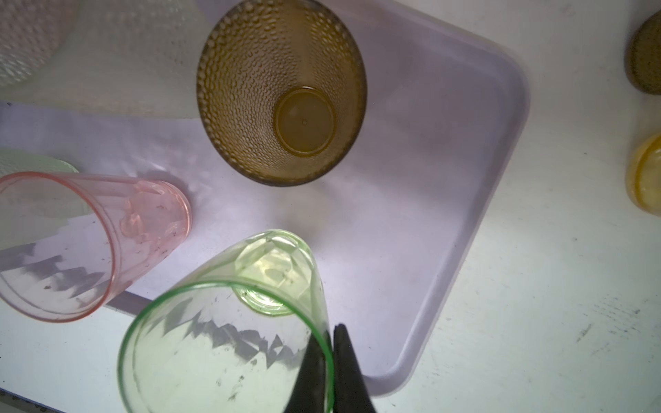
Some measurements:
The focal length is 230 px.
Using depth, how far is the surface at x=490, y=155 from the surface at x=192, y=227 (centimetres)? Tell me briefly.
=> About 24.0 cm.
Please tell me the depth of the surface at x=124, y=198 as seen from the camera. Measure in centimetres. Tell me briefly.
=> Its depth is about 13.1 cm.
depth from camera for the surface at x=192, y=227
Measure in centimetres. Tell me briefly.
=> Estimated at 19.2 cm.
